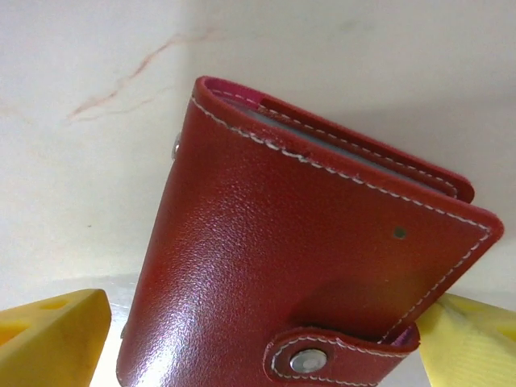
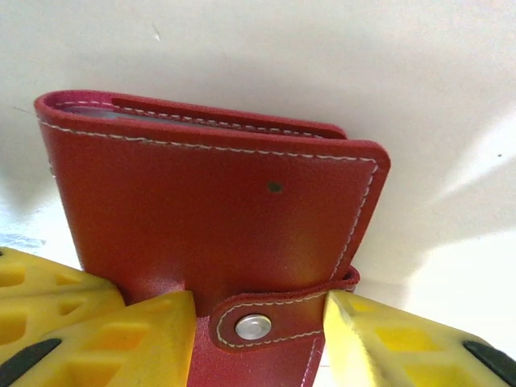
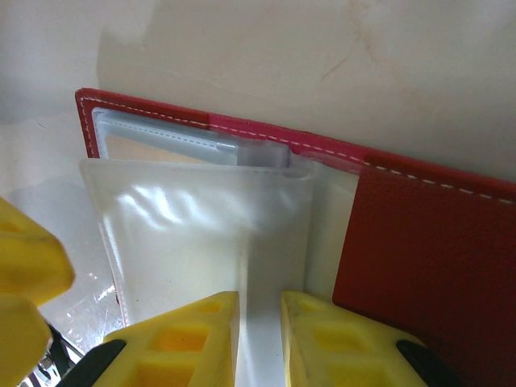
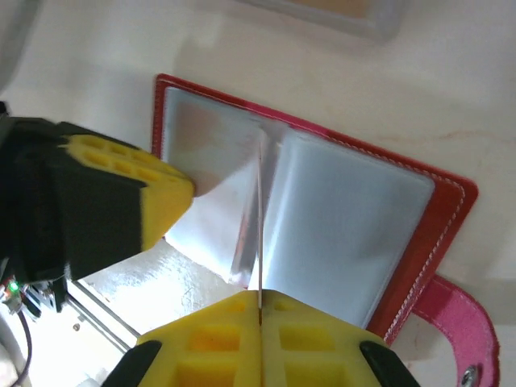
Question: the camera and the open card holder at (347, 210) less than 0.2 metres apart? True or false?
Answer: True.

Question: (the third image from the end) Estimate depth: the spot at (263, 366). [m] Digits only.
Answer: 0.103

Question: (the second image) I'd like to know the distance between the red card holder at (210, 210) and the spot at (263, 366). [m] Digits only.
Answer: 0.062

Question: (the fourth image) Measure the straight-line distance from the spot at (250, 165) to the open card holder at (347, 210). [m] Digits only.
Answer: 0.049

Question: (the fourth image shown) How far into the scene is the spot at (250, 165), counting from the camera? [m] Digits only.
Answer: 0.149

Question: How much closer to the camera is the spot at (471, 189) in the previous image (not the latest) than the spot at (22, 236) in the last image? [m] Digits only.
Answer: 0.073

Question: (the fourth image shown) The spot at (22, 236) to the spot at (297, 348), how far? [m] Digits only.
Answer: 0.123

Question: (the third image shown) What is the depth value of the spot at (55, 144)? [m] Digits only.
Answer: 0.144

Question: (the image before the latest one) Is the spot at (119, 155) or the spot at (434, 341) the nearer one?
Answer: spot at (434, 341)

